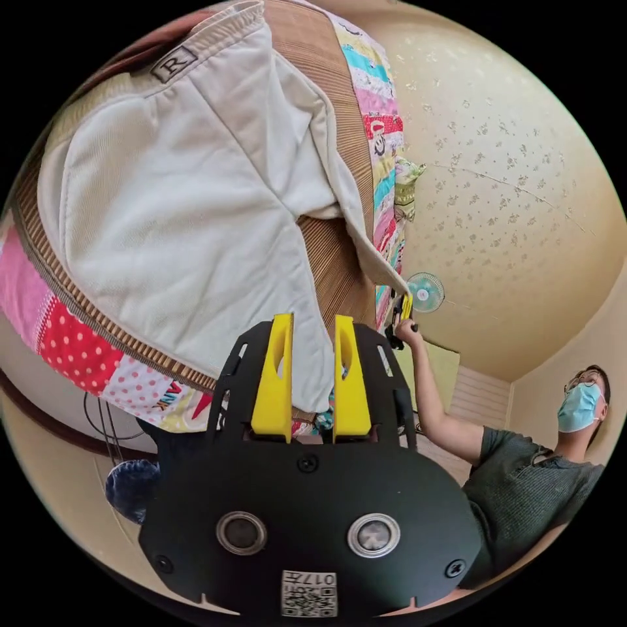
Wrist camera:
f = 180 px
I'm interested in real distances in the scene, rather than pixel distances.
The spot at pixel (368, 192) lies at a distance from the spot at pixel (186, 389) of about 78.8 centimeters.
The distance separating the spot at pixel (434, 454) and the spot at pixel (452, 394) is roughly 86.2 centimeters.
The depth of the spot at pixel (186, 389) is 23.3 centimeters.
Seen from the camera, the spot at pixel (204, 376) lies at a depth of 25.7 centimeters.
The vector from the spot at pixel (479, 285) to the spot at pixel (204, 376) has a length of 203.0 centimeters.
